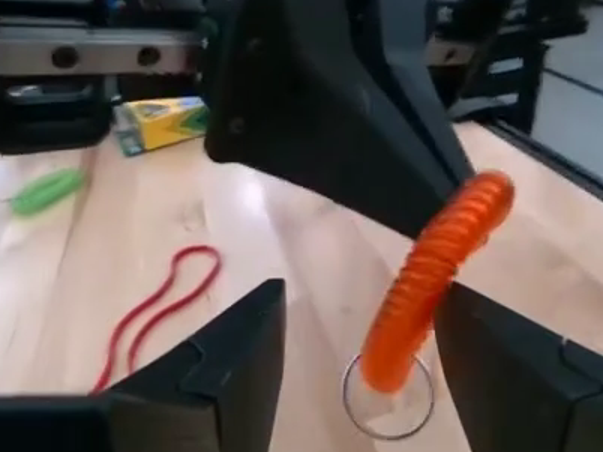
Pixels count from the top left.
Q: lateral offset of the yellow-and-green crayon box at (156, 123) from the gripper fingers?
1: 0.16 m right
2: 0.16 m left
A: 2
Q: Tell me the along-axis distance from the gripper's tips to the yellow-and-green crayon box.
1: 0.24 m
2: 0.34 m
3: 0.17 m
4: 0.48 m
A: 2
